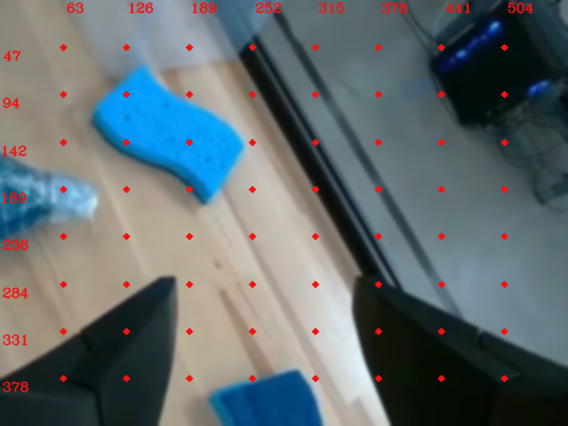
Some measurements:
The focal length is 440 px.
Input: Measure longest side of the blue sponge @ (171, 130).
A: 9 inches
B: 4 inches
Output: B
